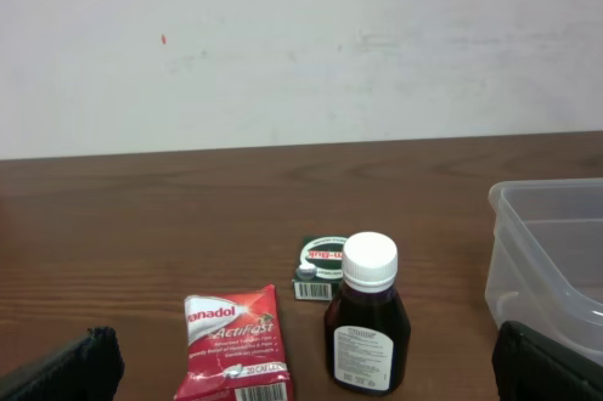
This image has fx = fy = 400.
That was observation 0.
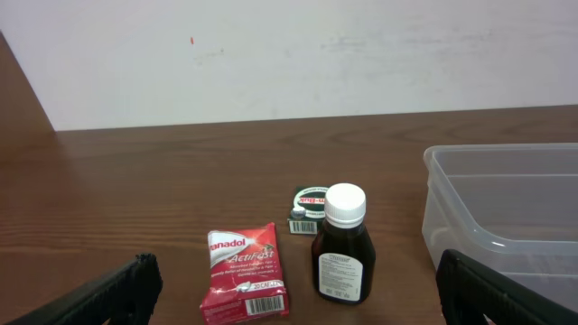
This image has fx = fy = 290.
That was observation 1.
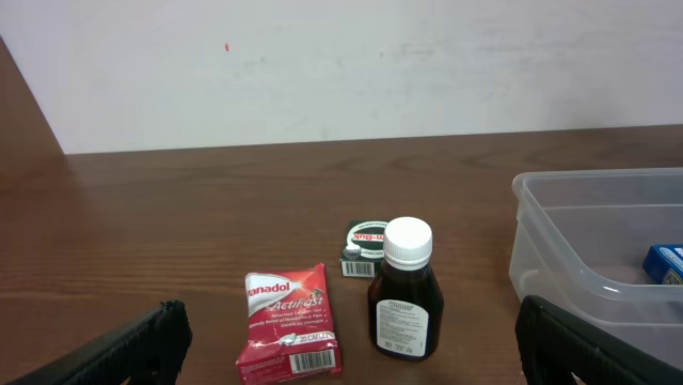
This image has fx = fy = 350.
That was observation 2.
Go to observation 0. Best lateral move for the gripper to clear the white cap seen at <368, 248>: left.
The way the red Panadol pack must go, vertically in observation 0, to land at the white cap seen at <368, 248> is up.
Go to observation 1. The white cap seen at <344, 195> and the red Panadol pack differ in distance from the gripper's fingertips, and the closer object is the white cap.
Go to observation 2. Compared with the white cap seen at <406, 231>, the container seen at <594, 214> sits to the right in the photo.
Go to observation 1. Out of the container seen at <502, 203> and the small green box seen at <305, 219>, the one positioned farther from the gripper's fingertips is the container.
